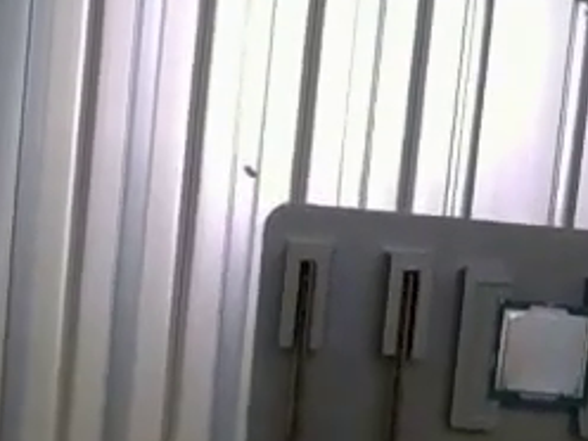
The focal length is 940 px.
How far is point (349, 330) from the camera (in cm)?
34.3
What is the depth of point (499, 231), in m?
0.343
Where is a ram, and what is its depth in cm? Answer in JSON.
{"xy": [394, 432], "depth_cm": 34.2}
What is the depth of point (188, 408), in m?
0.354
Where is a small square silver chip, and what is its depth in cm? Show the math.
Pixel: (541, 354)
Endpoints: (536, 401), (550, 307)
Size in pixels = sqrt((550 - 536)^2 + (401 - 307)^2) = 95 px
Actual size: about 3.4 cm
Depth = focal length * actual size / size in pixels = 940 * 3.4 / 95 = 33.6 cm
